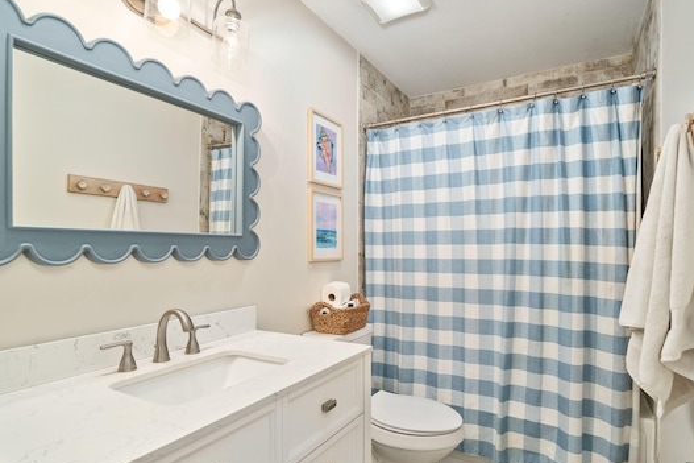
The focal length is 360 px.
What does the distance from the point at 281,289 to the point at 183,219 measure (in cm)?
57

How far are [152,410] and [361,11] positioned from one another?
201 cm

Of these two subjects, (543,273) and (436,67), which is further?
(436,67)

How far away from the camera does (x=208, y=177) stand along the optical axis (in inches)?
56.3

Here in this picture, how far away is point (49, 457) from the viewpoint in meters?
0.62

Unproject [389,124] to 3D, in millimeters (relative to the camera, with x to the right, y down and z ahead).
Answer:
(280, -679, 2328)

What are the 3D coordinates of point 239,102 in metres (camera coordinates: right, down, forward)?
(-0.44, -0.53, 1.56)

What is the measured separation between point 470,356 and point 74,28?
2.11 metres

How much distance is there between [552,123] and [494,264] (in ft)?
2.54

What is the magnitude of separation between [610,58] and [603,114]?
2.99 feet

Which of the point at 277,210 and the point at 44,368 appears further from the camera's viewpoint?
the point at 277,210

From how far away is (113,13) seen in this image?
3.86 feet

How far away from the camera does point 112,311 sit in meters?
1.12

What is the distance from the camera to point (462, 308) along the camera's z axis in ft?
6.53

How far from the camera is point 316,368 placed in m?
1.04

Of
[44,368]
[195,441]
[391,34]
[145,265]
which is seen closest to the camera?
[195,441]

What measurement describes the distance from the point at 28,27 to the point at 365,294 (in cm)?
189

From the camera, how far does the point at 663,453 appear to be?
1.35 m

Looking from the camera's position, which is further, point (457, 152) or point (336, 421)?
point (457, 152)

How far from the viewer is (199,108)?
1382mm

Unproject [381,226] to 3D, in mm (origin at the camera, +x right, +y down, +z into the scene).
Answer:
(227, -29, 2288)

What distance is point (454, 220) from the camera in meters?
2.05

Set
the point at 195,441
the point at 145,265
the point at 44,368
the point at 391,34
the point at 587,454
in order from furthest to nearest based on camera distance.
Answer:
the point at 391,34 > the point at 587,454 > the point at 145,265 > the point at 44,368 > the point at 195,441
